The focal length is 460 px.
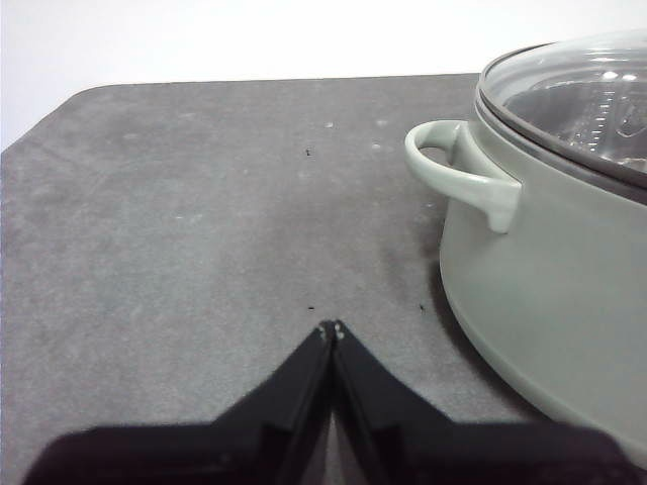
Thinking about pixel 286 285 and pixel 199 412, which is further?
pixel 286 285

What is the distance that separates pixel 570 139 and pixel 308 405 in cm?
28.5

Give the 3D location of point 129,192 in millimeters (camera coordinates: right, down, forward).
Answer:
(-188, -48, 431)

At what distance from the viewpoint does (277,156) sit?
495 mm

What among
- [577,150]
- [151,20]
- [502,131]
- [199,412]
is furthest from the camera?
[151,20]

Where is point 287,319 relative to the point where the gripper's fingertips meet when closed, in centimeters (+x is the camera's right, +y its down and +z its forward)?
(-2.8, 2.2, 16.1)

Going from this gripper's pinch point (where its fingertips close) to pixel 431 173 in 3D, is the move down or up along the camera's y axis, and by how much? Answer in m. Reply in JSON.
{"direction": "up", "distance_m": 0.057}

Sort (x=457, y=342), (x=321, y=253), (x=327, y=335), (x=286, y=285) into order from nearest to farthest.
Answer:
(x=327, y=335) < (x=457, y=342) < (x=286, y=285) < (x=321, y=253)

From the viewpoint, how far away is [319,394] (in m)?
0.102

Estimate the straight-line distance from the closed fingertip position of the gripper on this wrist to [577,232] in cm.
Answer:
10.1

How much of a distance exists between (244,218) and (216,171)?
0.329 feet

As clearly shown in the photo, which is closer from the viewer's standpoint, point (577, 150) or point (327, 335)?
point (327, 335)

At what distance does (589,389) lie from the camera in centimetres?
18.8

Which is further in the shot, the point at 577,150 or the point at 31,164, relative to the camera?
the point at 31,164

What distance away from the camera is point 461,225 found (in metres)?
0.232

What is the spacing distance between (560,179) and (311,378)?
12.7cm

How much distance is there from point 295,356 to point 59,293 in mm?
277

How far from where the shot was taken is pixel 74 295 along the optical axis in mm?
315

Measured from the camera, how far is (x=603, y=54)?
0.295 meters

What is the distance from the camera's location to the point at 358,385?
0.300 ft

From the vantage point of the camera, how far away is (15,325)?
29.3cm

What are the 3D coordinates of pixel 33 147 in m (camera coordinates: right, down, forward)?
(-0.335, -0.109, 0.521)

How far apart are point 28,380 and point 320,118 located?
429 mm

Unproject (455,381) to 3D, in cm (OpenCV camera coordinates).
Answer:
(6.9, 7.6, 25.4)

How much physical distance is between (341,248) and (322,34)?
0.472 meters

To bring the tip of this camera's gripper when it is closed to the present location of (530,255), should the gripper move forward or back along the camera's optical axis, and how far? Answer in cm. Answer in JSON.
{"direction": "forward", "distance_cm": 5.6}

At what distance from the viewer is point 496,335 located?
0.225 metres
